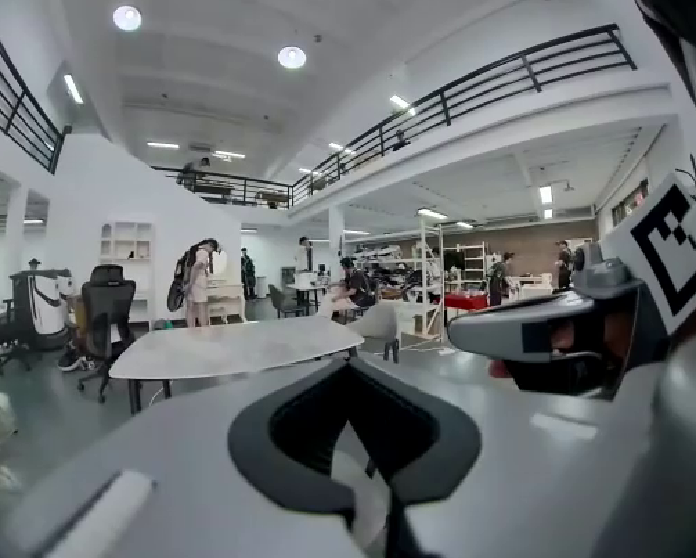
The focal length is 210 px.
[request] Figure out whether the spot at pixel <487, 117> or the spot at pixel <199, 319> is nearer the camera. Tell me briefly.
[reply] The spot at pixel <487, 117>.
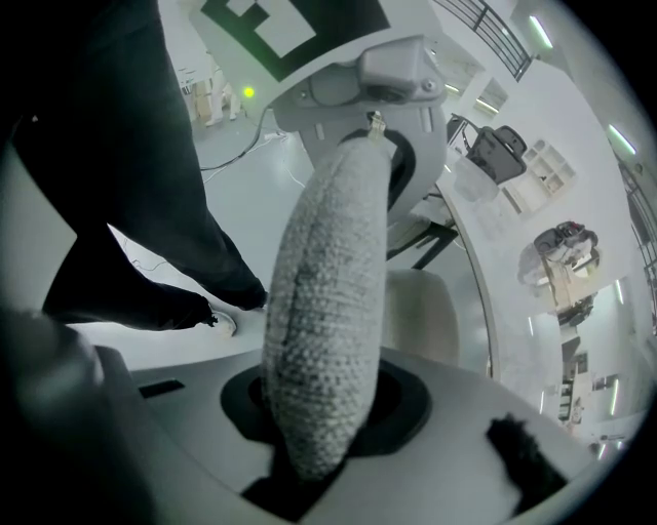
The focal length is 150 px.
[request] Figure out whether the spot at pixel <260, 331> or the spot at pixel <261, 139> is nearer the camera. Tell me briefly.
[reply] The spot at pixel <260, 331>.
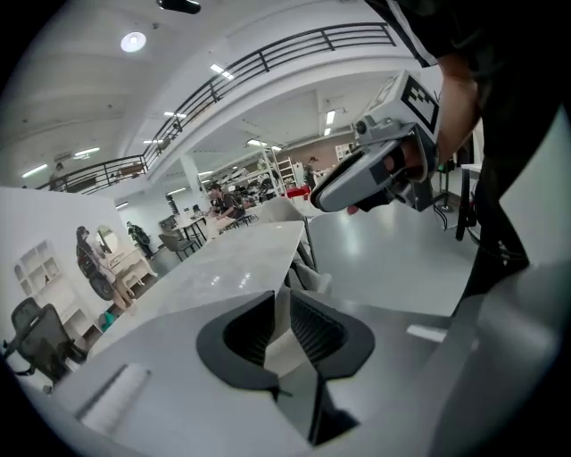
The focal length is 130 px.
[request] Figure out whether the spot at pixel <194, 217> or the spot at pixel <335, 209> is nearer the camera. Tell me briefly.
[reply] The spot at pixel <335, 209>.
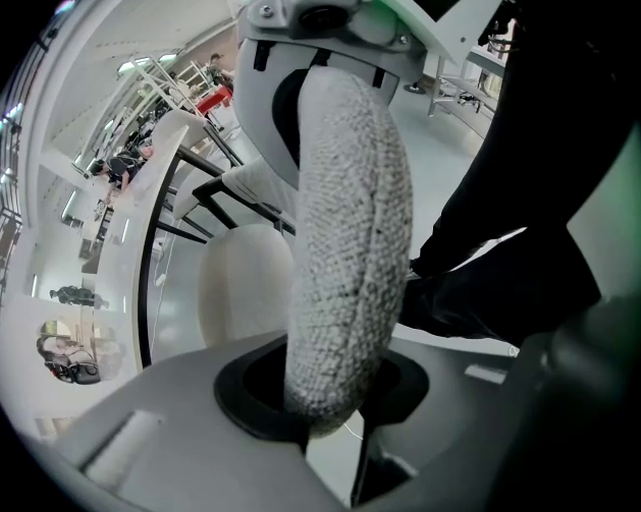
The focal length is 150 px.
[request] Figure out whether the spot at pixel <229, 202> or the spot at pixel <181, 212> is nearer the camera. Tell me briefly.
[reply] The spot at pixel <181, 212>.
